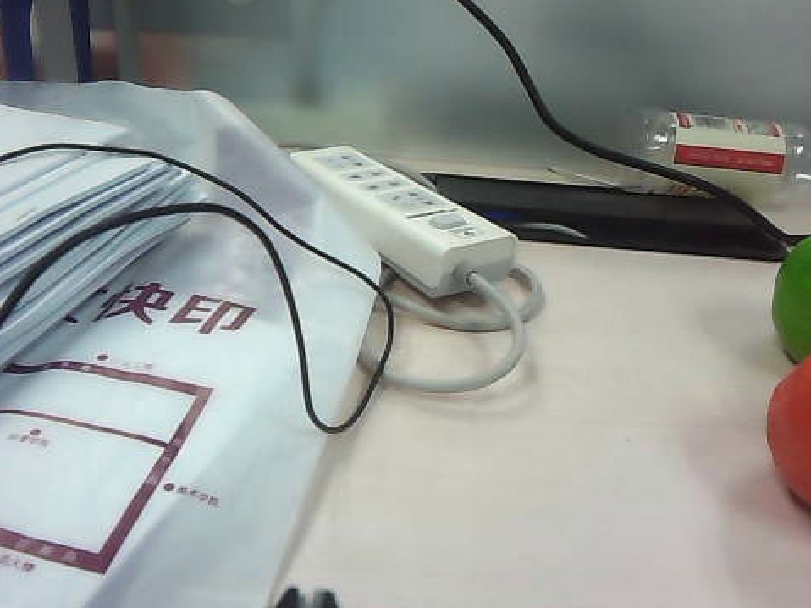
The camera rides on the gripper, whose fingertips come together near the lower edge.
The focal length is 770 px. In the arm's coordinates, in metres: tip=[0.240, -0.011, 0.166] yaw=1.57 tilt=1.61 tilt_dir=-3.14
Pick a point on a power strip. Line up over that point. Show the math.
Power strip: at (403, 214)
Going straight down, the gripper lands: below the picture
Error right in the picture ≈ 0.020 m
Error up in the picture ≈ 0.371 m
Picture right, in the arm's axes = (cos(yaw), sin(yaw)) = (cos(1.57), sin(1.57)) = (0.001, 1.000)
Picture up, in the arm's axes = (-sin(yaw), cos(yaw)) = (-1.000, 0.001)
Move = error right × picture right + error up × picture up = 0.020 × (0.001, 1.000) + 0.371 × (-1.000, 0.001) = (-0.371, 0.020) m
Goal = tip + move = (0.240, -0.011) + (-0.371, 0.020) = (-0.131, 0.009) m
Length of the move = √((-0.371)² + 0.020²) = 0.372 m
Already lined up (within 0.02 m)? 0.372 ≥ 0.02, so no
